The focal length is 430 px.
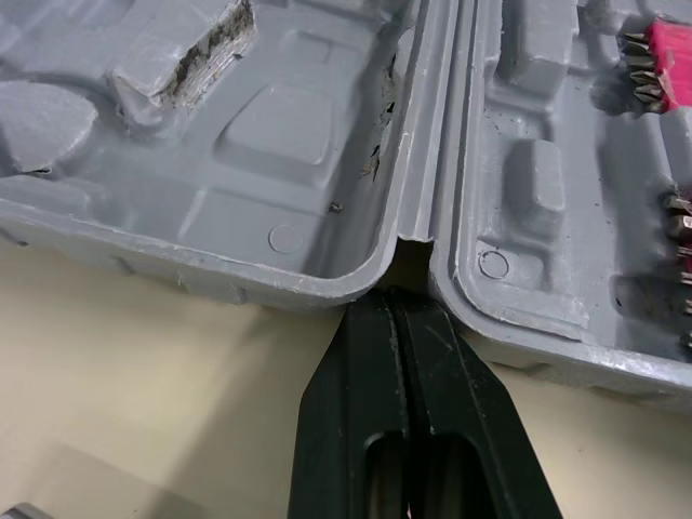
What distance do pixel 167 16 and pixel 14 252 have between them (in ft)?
0.259

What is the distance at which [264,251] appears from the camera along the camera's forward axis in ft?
0.313

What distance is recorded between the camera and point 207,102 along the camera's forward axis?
0.115 meters

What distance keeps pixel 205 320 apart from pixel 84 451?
32mm

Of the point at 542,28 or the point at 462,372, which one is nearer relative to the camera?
the point at 462,372

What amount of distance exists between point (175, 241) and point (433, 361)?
0.063 meters

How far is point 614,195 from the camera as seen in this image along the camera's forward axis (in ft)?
0.379

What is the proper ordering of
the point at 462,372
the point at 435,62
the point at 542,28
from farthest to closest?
the point at 542,28, the point at 435,62, the point at 462,372

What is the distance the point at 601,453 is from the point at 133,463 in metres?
0.093

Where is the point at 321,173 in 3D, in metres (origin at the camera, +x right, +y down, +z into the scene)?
(-0.007, -0.021, 0.105)

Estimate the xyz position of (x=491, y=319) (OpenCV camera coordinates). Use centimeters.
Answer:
(2.5, 1.0, 7.4)

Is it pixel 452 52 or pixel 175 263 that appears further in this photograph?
pixel 452 52

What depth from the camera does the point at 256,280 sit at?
7.7cm

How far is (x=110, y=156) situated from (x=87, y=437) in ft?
0.211

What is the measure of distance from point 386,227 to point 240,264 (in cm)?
2.8

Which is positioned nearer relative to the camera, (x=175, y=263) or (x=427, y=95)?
(x=175, y=263)

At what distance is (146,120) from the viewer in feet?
0.337

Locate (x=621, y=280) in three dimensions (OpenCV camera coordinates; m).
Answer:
(0.066, 0.005, 0.102)

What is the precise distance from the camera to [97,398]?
81 millimetres

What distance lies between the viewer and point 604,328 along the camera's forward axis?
9.5 cm

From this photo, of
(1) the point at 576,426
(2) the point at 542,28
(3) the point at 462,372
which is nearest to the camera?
(3) the point at 462,372

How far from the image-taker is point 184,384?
8.4 centimetres

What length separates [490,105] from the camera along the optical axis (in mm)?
125
